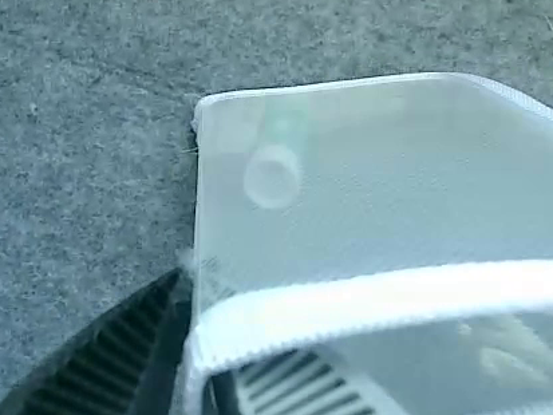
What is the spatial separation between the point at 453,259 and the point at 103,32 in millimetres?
188

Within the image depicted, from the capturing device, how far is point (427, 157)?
26.5 centimetres

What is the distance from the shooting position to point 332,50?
0.286m

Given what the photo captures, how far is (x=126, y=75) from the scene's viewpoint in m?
0.282

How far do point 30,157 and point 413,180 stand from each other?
6.85 inches

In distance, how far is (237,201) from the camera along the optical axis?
0.868ft

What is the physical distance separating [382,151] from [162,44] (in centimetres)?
11.4

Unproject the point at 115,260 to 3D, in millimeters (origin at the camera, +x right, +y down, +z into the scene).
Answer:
(-73, 24, 271)

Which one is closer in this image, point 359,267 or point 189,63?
point 359,267

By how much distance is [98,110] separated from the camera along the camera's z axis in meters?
0.279

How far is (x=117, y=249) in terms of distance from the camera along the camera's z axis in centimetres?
27.2

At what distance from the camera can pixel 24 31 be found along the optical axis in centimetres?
28.3

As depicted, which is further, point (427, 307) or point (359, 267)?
point (359, 267)

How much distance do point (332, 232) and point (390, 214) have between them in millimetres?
25

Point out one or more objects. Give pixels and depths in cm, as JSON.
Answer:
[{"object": "pouch", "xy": [397, 176], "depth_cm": 26.4}]

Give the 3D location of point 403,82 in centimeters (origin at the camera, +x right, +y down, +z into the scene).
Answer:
(5.7, -5.7, 28.1)

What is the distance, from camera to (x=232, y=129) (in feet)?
0.900

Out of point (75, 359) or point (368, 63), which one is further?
point (368, 63)
